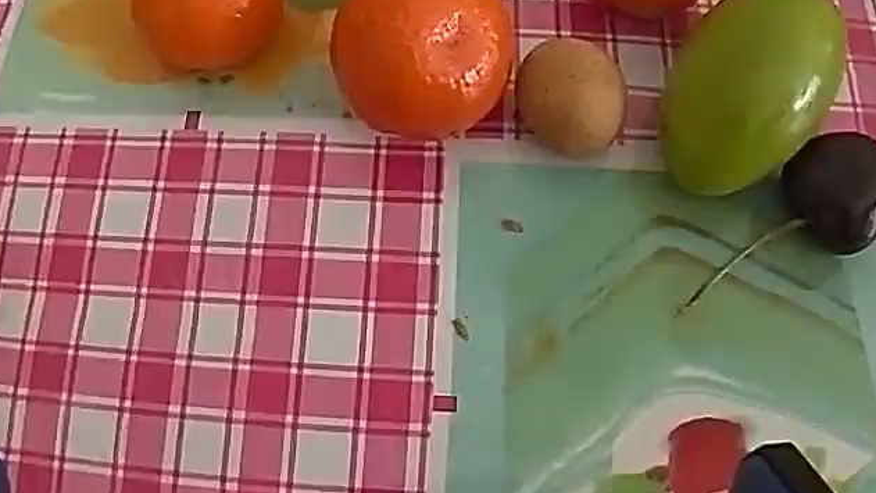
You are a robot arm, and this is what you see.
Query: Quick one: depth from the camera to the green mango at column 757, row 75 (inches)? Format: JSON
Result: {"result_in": 7}
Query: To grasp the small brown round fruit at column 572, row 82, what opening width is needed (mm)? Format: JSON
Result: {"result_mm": 24}
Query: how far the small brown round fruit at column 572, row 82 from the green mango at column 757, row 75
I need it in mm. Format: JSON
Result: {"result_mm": 41}
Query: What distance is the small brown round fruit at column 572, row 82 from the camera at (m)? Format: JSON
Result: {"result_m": 0.18}
